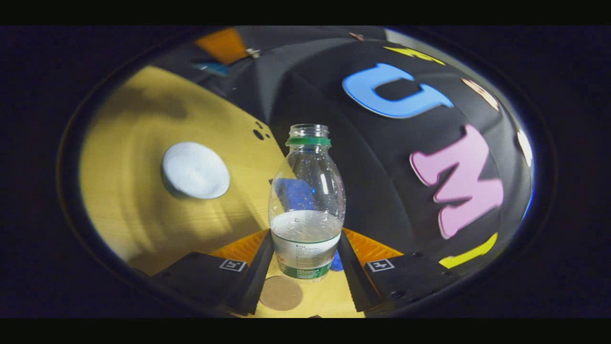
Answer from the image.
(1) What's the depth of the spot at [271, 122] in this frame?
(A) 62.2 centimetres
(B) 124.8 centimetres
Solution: A
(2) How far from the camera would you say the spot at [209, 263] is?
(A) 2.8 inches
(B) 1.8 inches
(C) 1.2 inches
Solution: A
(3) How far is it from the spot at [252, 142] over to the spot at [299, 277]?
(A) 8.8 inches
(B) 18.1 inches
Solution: B
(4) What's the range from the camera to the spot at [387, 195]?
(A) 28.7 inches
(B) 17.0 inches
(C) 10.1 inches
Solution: B
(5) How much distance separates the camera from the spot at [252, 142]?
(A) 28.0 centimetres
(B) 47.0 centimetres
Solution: B
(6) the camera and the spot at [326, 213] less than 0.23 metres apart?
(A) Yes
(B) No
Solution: A
